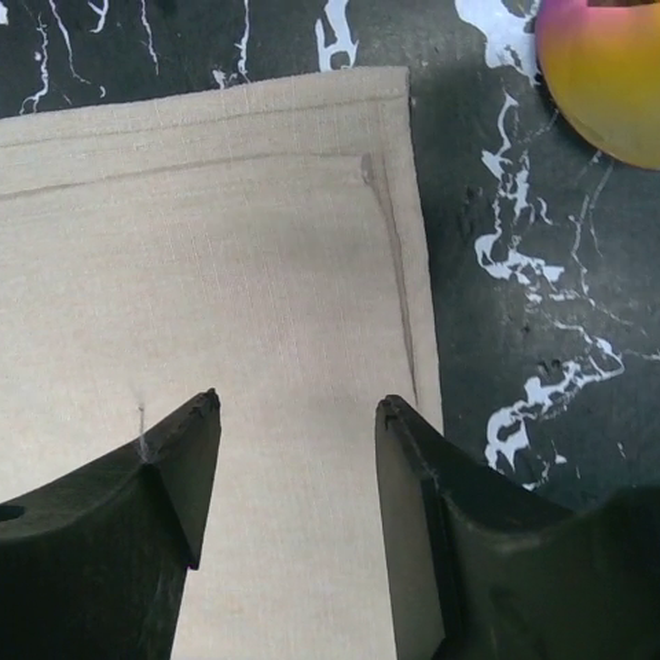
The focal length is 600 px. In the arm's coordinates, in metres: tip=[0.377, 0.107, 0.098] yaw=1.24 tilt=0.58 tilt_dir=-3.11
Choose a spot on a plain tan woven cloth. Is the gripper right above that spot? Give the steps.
Plain tan woven cloth: pixel (29, 274)
Spot straight below the gripper: (349, 313)
Offset right in the image ≈ -0.134 m
Offset up in the image ≈ 0.009 m
Image right, in the arm's axes = (cos(yaw), sin(yaw)) = (cos(1.24), sin(1.24)) = (0.325, 0.946)
Image up, in the arm's axes = (-sin(yaw), cos(yaw)) = (-0.946, 0.325)
Move = offset right × image right + offset up × image up = -0.134 × (0.325, 0.946) + 0.009 × (-0.946, 0.325) = (-0.052, -0.124) m
New position = tip + move = (0.377, 0.107) + (-0.052, -0.124) = (0.325, -0.017) m
Length of the move = √((-0.052)² + (-0.124)²) = 0.134 m
Lined up (within 0.02 m)? 0.134 ≥ 0.02, so no
